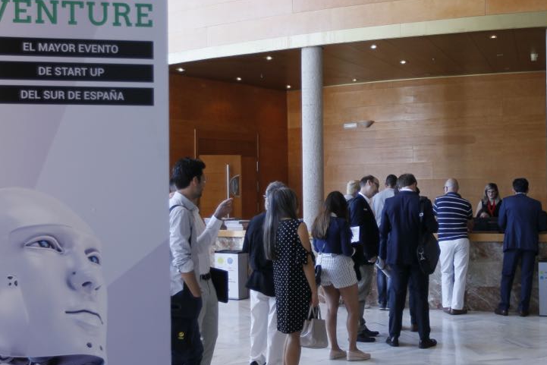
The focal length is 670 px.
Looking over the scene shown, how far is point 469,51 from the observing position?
10992 mm

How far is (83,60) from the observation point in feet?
7.76

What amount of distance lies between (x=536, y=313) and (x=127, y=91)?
25.0ft

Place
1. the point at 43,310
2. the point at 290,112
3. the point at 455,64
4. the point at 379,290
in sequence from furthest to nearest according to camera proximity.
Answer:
1. the point at 290,112
2. the point at 455,64
3. the point at 379,290
4. the point at 43,310

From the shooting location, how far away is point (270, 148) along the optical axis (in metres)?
15.9

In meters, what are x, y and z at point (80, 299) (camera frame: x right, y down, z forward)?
(-0.66, 0.40, 2.32)

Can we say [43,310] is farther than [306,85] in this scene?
No

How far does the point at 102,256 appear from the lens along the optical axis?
7.71 feet

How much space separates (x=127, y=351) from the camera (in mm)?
2387

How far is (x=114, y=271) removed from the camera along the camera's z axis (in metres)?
2.36

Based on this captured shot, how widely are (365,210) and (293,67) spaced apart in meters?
6.11

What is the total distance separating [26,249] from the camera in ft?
7.51

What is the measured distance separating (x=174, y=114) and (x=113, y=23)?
11.5 metres

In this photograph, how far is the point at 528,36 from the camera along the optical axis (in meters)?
9.61

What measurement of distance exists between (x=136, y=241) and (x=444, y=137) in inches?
476

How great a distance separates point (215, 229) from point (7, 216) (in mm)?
2521

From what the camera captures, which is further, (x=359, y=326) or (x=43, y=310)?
(x=359, y=326)

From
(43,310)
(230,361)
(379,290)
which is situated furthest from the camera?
(379,290)

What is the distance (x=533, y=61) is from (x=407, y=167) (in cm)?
346

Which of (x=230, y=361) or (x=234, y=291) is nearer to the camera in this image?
(x=230, y=361)

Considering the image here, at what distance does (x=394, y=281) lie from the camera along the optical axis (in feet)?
22.9

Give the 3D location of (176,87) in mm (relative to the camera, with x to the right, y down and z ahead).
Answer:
(-1966, -1927, 13719)

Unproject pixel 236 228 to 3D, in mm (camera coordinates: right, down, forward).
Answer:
(-595, 747, 10792)
